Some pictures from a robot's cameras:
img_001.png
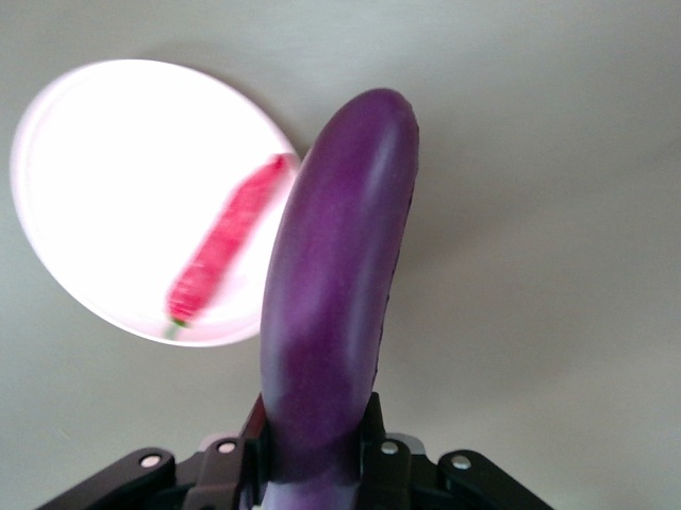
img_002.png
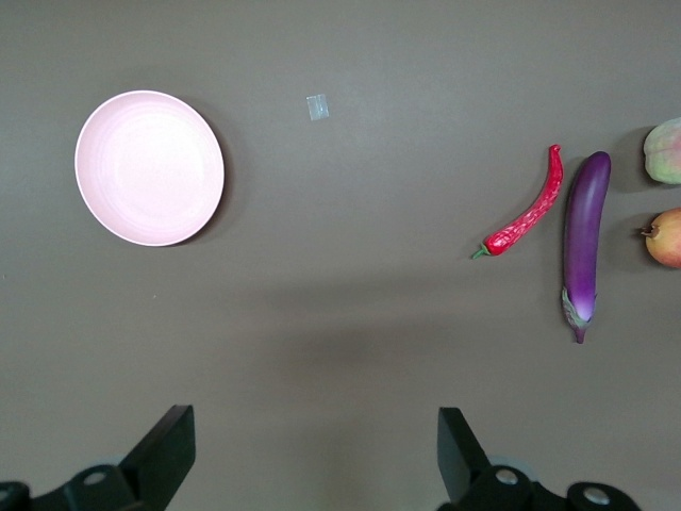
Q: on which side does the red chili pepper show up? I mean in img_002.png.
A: Right
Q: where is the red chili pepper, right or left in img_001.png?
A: Left
